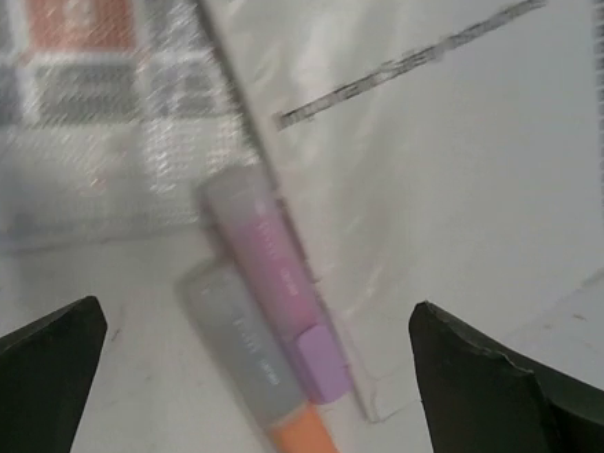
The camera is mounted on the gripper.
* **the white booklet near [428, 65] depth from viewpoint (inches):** 9
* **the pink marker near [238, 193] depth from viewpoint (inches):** 8
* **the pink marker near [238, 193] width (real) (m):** 0.02
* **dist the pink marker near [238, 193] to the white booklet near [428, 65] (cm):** 10
